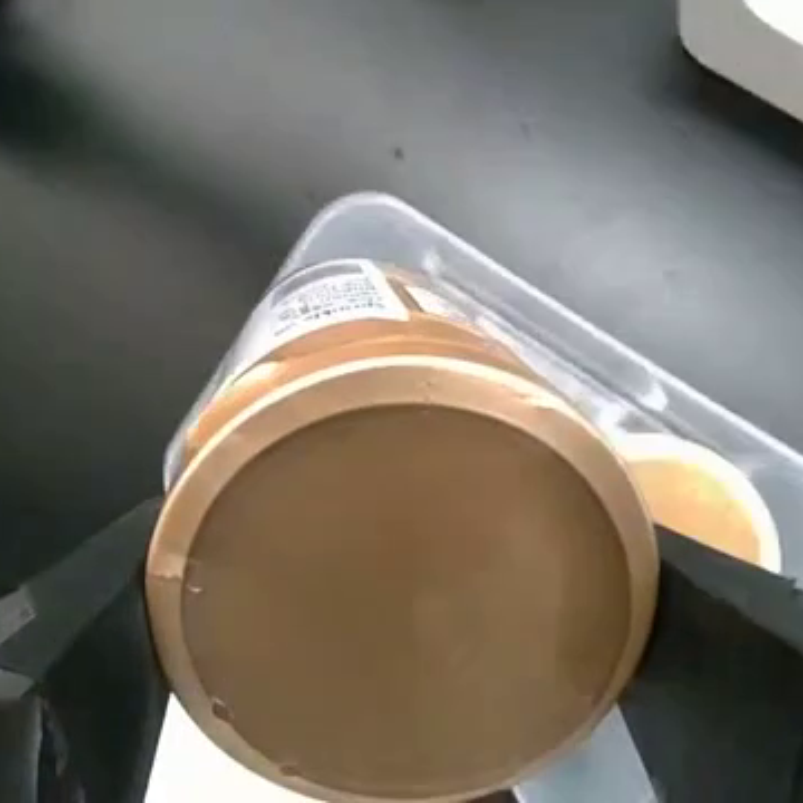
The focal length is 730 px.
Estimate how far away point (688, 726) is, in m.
0.079
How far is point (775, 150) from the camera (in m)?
0.276
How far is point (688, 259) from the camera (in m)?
0.286
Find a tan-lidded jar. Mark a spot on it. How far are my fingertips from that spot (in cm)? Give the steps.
Where the fingertips would meet: at (383, 529), depth ≈ 10.9 cm
Tan-lidded jar: at (402, 558), depth ≈ 7.7 cm
Forward = object depth - fingertip depth = 7.7 - 10.9 = -3.2 cm
Right of the fingertips ≈ -0.1 cm
Down from the fingertips ≈ -0.2 cm
Straight-line distance = √(forward² + right² + down²) = √((-3.2)² + (-0.1)² + (-0.2)²) = 3.2 cm
